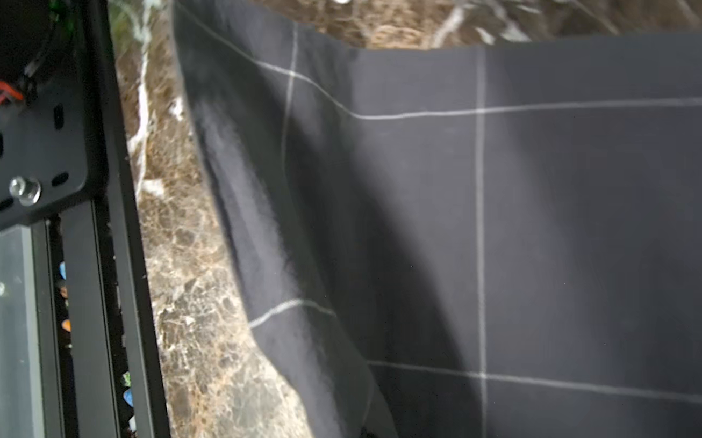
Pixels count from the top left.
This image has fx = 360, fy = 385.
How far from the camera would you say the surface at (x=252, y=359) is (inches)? It's about 6.0 inches away.
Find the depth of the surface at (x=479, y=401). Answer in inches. 5.0 inches from the camera.
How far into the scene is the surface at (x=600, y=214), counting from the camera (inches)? 5.2 inches, roughly.
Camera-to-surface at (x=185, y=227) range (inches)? 6.9 inches from the camera.
